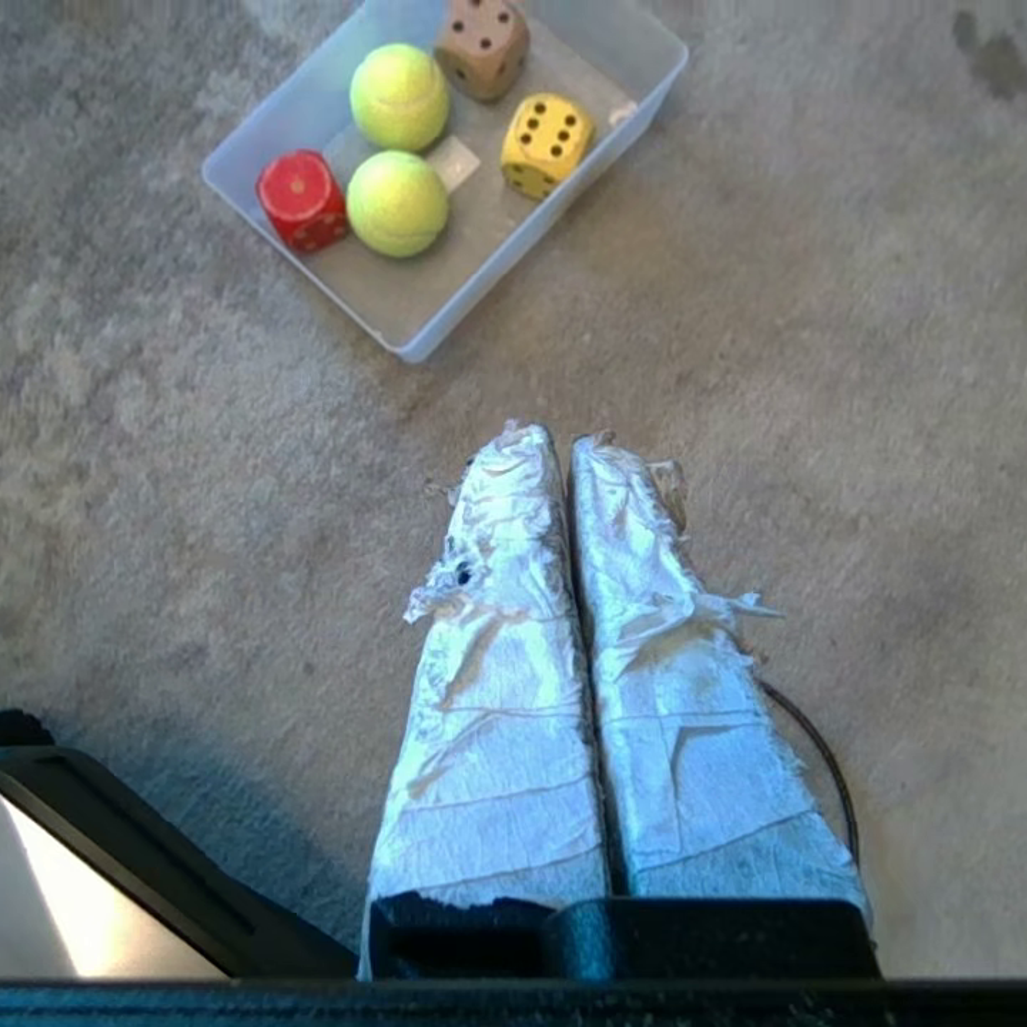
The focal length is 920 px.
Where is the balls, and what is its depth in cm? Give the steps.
Location: (398, 97)
Endpoints: (350, 89), (450, 105)
Apparent size = √((450 - 350)² + (105 - 89)²) = 101 px
True size ≈ 6.6 cm
Distance from the camera = focal length × true size / apparent size = 920 × 6.6 / 101 = 60.1 cm
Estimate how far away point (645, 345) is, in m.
0.627
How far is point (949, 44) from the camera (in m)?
0.640
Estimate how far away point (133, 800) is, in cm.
43.7
